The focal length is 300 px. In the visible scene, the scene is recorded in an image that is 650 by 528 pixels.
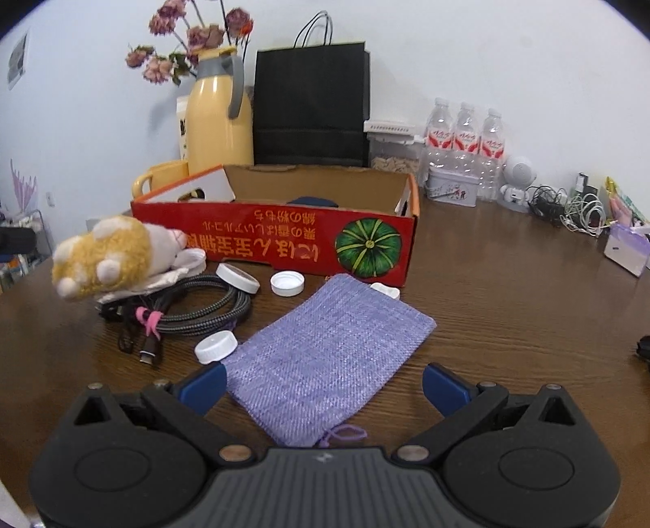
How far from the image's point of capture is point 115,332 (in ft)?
0.708

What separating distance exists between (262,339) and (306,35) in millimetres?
731

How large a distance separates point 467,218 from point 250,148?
443mm

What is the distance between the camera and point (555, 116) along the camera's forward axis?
0.482 m

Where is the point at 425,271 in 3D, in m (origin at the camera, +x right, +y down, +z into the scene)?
(0.107, -0.023, 0.312)

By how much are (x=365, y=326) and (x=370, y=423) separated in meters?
0.074

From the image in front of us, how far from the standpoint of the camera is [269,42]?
563mm

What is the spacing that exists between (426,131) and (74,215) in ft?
4.975

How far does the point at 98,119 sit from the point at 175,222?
1.031 m

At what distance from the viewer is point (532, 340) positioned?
217 mm

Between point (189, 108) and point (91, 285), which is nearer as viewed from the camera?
point (91, 285)

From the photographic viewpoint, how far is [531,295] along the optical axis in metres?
0.278

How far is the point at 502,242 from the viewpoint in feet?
1.318

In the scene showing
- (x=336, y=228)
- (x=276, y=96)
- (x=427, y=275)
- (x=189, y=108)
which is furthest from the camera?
(x=276, y=96)

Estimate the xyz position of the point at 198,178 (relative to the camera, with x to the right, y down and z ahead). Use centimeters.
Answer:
(-20.1, -18.2, 42.4)

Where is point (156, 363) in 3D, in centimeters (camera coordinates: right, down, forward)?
(-12.2, 5.1, 19.0)

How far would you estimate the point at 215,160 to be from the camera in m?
0.510

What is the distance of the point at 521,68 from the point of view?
44.8 cm

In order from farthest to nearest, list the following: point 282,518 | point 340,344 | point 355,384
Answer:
point 340,344
point 355,384
point 282,518

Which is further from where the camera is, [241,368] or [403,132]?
[403,132]

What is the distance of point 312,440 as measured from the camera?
5.75 inches

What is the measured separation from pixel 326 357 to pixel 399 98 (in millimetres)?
657

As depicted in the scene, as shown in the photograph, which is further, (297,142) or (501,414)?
(297,142)
